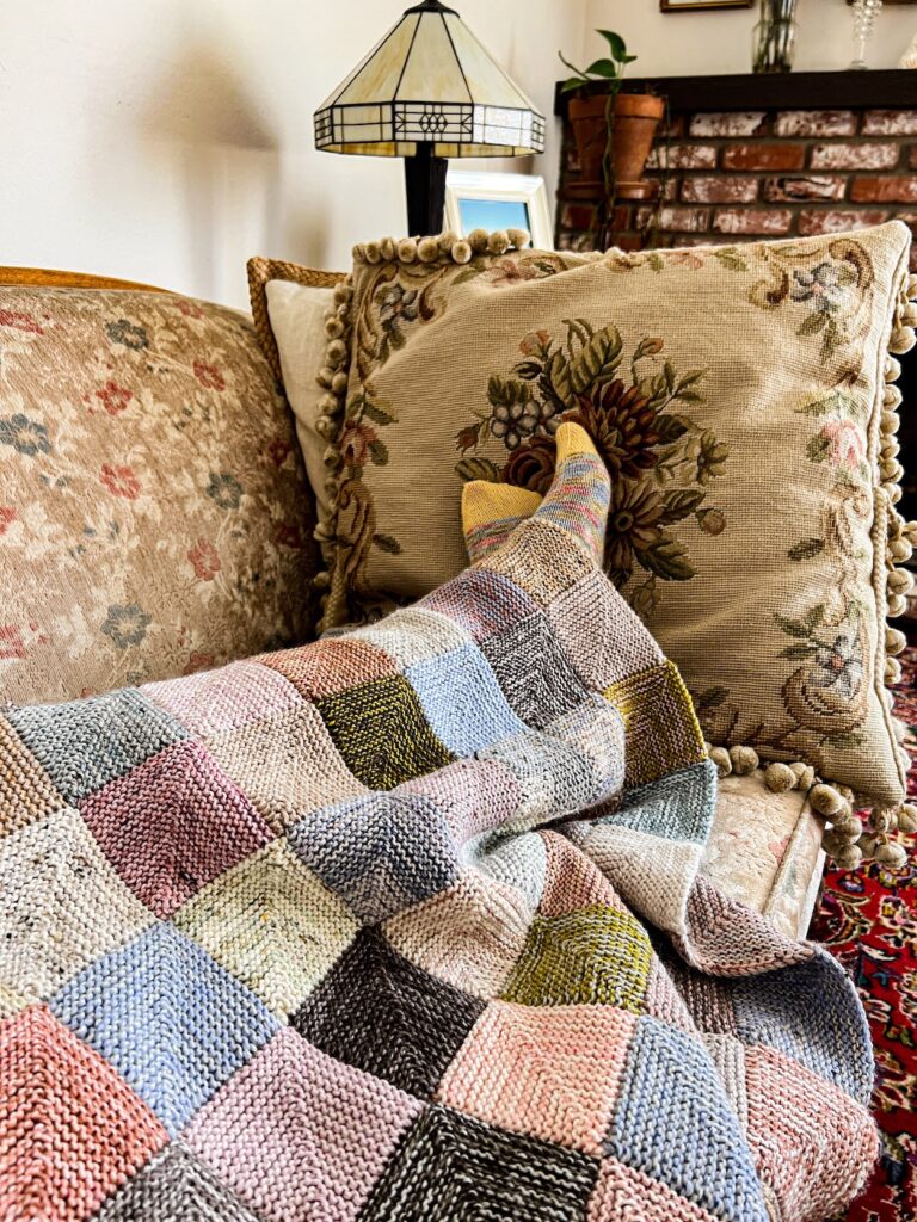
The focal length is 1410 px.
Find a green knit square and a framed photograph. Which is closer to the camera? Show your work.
Green knit square: at (583, 962), depth ≈ 83.4 cm
Framed photograph: at (499, 204), depth ≈ 254.5 cm
Compare the depths: 83.4 < 254.5
Closer: green knit square
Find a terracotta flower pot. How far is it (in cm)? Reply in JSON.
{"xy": [623, 135], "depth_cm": 281.0}
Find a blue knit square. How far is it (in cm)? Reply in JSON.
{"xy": [165, 1019], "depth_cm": 76.4}
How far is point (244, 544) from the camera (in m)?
1.307
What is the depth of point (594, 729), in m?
1.021
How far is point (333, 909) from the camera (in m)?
0.836
